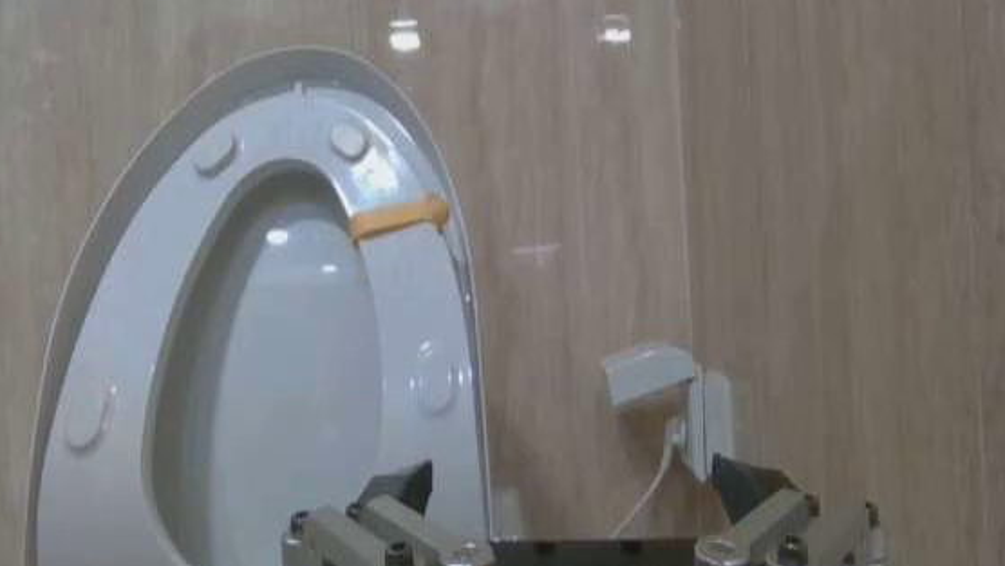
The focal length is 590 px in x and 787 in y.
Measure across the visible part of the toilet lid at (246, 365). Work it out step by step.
Physical size ≈ 37.9 cm
Edge pixels: (42, 385), (476, 344)
Size in the image = √((476 − 42)² + (385 − 344)²) = 436 px
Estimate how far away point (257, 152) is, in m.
0.579
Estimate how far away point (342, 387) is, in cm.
57.7
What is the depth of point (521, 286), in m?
0.865
